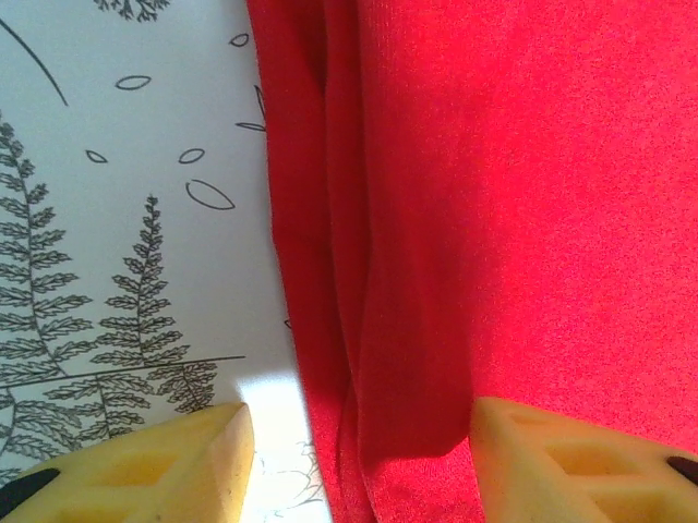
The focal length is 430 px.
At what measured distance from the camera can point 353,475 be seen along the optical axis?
10.3cm

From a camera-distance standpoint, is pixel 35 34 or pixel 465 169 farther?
pixel 465 169

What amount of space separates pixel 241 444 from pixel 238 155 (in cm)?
5.9

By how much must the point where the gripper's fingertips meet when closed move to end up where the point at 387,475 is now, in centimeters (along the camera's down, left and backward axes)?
(1.6, -0.6, -0.5)

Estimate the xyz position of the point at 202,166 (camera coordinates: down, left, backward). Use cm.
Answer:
(-1.9, 2.9, -8.2)

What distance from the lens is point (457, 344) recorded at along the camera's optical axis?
0.101 m

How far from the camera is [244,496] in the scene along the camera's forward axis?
9.0 centimetres

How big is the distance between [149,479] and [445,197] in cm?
7.9

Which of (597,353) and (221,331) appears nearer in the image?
(221,331)

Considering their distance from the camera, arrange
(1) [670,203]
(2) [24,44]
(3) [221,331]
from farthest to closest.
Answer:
(1) [670,203] → (3) [221,331] → (2) [24,44]

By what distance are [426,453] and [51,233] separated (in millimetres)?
89

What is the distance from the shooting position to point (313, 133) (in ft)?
0.287

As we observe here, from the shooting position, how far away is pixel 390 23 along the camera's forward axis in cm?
8.3

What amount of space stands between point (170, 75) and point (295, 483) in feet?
0.306

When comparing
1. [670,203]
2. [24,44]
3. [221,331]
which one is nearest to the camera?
[24,44]

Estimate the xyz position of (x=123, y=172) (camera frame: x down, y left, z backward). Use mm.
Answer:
(-16, 42, -77)

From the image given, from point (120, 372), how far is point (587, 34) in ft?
0.410

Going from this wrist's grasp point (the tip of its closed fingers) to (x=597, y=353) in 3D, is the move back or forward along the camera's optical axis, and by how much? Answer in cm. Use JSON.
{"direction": "forward", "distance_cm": 2.1}

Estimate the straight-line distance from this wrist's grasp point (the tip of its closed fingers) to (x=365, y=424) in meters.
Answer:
0.003

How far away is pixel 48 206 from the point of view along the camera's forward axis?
2.85 inches

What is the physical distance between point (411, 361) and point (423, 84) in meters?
0.059

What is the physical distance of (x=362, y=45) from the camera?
8.3cm

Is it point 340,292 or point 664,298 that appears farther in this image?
point 664,298

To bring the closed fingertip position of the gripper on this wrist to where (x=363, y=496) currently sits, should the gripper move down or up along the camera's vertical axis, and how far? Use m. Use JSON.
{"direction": "down", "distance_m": 0.024}

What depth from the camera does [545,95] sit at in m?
0.098

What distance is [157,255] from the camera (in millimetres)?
81

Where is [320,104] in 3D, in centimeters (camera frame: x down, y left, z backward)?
(-3.2, 0.7, -8.7)
